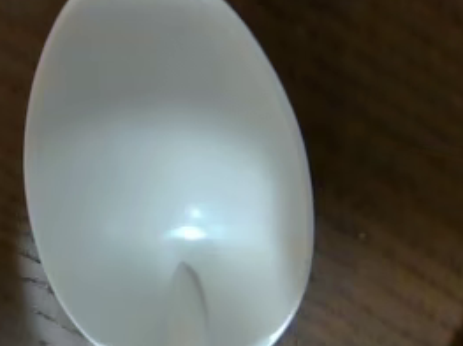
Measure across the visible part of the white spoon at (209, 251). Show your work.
Real span ≈ 3.8 cm
Edge pixels: (47, 278), (313, 234)
Span in pixels = √((313 − 47)² + (278 − 234)²) = 270 px
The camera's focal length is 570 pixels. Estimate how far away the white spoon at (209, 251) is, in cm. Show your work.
Depth = focal length × real span / span in pixels = 570 × 3.8 / 270 = 8.0 cm
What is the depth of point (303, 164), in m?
0.08
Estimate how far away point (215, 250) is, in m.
0.08
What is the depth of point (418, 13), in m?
0.07
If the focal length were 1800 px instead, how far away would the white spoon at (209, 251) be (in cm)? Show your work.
Depth = focal length × real span / span in pixels = 1800 × 3.8 / 270 = 25.3 cm
